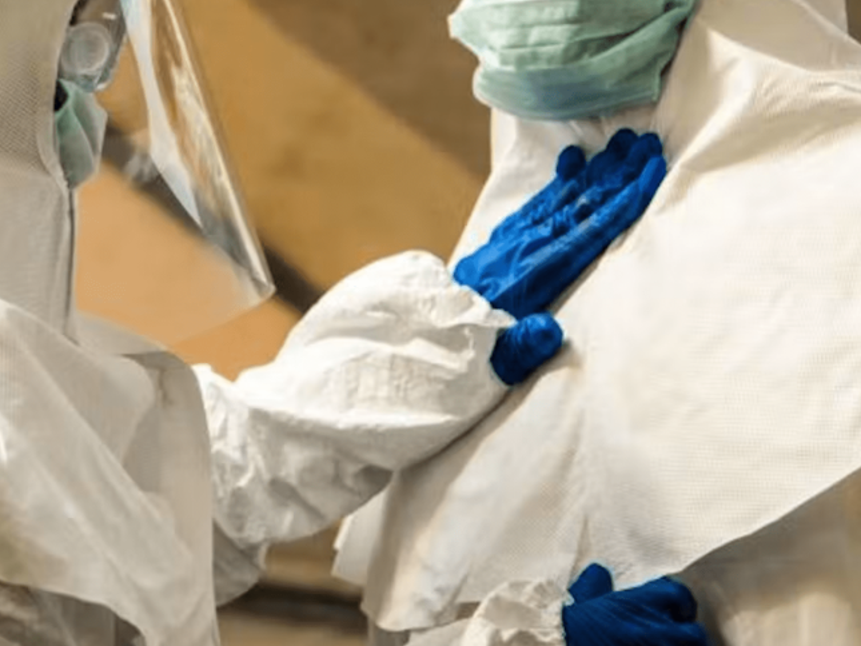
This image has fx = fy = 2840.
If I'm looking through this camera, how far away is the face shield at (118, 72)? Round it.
4 ft.
